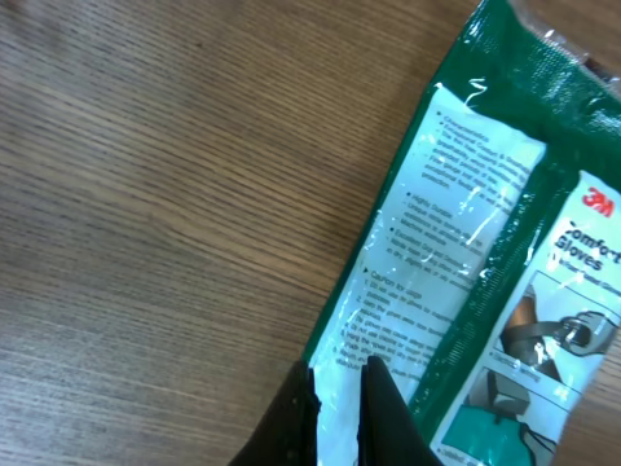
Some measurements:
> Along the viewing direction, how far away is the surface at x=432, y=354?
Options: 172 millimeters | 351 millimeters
172 millimeters
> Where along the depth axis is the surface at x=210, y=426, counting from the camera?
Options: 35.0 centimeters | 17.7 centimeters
17.7 centimeters
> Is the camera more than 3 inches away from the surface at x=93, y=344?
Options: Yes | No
Yes
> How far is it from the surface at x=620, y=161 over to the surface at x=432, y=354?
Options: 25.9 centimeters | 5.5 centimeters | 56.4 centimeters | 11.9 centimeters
11.9 centimeters
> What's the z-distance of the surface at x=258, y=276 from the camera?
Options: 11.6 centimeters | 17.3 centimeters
17.3 centimeters
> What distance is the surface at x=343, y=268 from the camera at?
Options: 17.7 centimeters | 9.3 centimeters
17.7 centimeters
